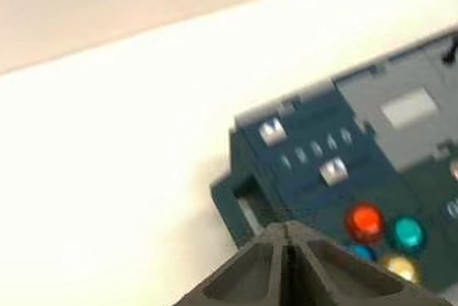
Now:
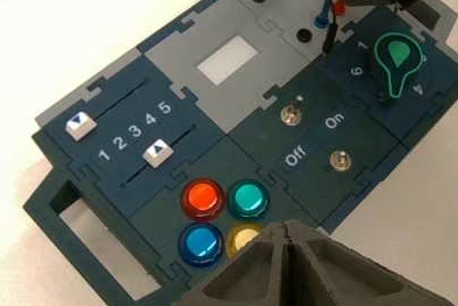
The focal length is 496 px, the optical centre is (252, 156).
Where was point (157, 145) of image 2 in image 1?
[334, 165]
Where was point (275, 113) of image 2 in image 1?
[445, 164]
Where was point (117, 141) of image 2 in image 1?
[299, 152]
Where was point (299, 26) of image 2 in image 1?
out of view
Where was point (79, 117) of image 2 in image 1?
[273, 123]
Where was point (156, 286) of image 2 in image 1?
hidden
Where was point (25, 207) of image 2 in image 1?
[211, 186]
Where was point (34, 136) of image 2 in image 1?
[231, 131]
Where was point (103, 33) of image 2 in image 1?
[292, 64]
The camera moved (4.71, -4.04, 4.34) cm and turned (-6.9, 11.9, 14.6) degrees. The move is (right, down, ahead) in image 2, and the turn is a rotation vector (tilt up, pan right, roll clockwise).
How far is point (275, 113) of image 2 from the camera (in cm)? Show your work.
In image 1: (445, 164)
Lens distortion: small
Corrected for the turn = (445, 164) rotated by (6.9, -11.9, -14.6) degrees = (325, 72)
Shift in x = 325 - 275 = 50 px
Pixels from centre = 325 - 252 = 73 px
Depth = (focal length · move right - pixels from centre · move ahead) / shift = (496 · 4.71 - 73 · 4.34) / 50 = (2336.16 - 316.82) / 50 = 2019.34 / 50 = 40.4 cm
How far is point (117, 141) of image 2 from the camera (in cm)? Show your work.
In image 1: (299, 152)
Lens distortion: small
Corrected for the turn = (299, 152) rotated by (6.9, -11.9, -14.6) degrees = (186, 94)
Shift in x = 186 - 117 = 69 px
Pixels from centre = 186 - 252 = -66 px
Depth = (focal length · move right - pixels from centre · move ahead) / shift = (496 · 4.71 - (-66) · 4.34) / 69 = (2336.16 - (-286.44)) / 69 = 2622.6 / 69 = 38.0 cm
